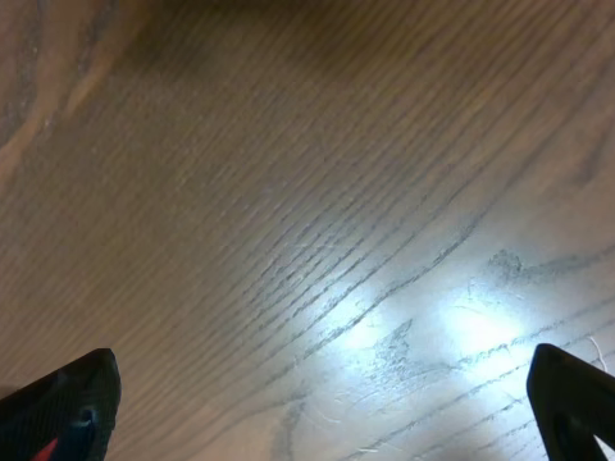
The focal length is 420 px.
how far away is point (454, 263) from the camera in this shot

195 millimetres.

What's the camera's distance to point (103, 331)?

223 millimetres.

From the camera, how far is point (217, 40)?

173 millimetres.

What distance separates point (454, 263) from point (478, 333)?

41 millimetres.

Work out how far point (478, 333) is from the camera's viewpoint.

205 millimetres.

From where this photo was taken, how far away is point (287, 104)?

179 millimetres.

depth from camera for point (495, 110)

172 millimetres.

